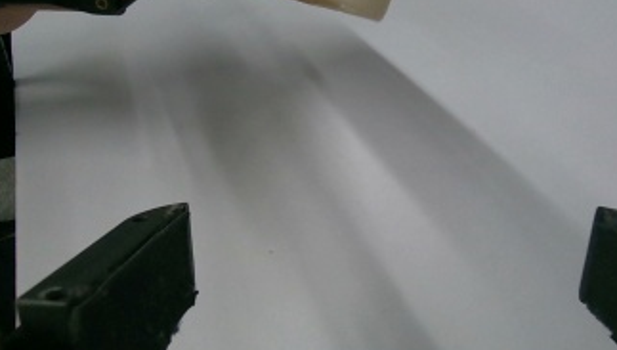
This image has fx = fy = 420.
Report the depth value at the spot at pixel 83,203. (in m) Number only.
0.275
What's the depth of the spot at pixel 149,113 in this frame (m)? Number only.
0.315
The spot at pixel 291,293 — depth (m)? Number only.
0.195
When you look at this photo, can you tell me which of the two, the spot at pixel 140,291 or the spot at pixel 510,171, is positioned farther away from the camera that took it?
spot at pixel 510,171
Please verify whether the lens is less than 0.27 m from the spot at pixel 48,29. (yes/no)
no
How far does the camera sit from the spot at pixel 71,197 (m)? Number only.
0.281
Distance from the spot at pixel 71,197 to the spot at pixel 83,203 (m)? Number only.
0.013
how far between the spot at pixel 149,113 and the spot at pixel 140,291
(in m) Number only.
0.266
